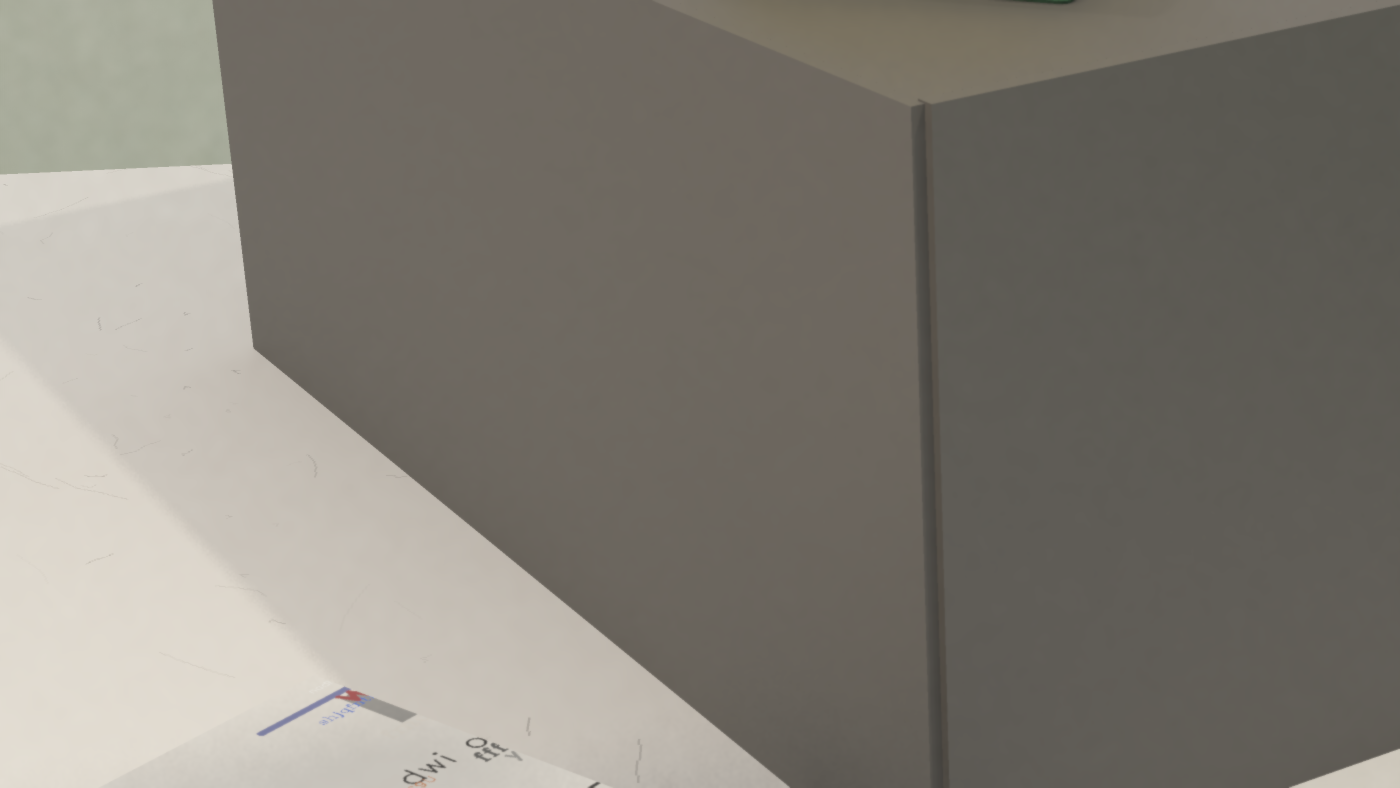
Depth reading at point (579, 705)?
80 centimeters
How far is point (445, 493) from where the picture was taken?
93 centimeters
Now find how far point (1253, 642) is from point (278, 388).
43 centimeters
Length of the straight line joining point (445, 493) and point (711, 672)?
18 centimeters
What's the distance to point (278, 388) from the camera position?
103 centimeters
Quick one: depth of point (1253, 642)?
72 centimeters
What is the Euclidean distance between point (701, 481) and point (579, 705)?
8 centimeters
